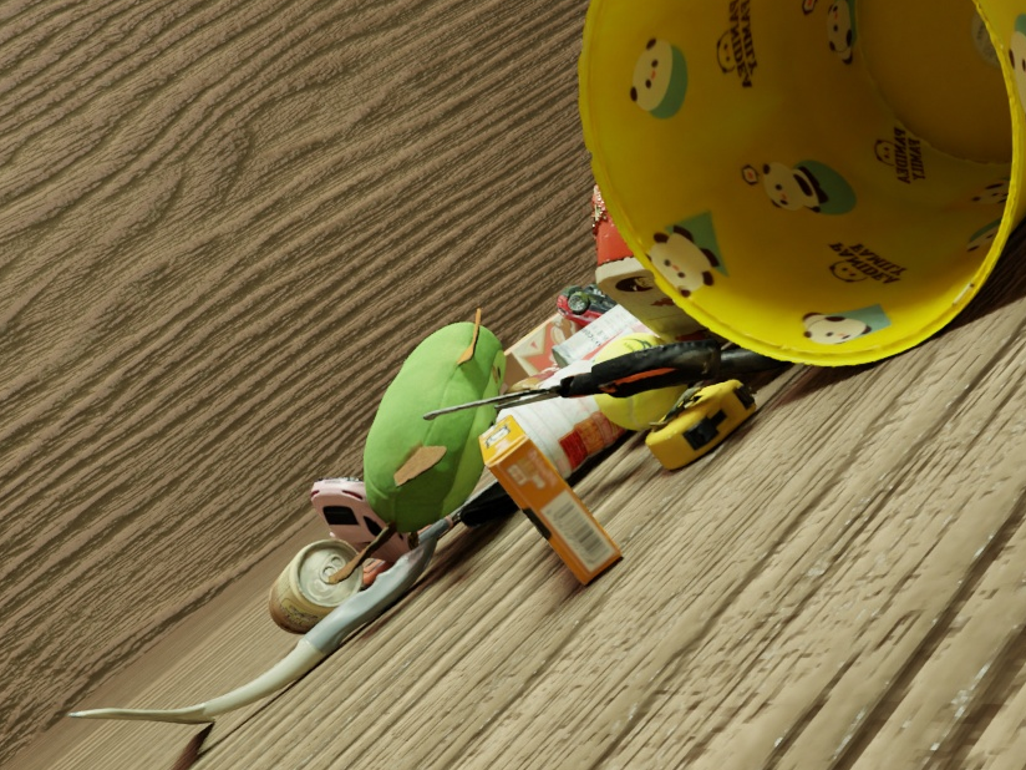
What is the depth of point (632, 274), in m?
0.699
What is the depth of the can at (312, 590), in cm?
95.0
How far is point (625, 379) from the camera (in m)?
0.666
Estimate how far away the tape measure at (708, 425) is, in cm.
63.3
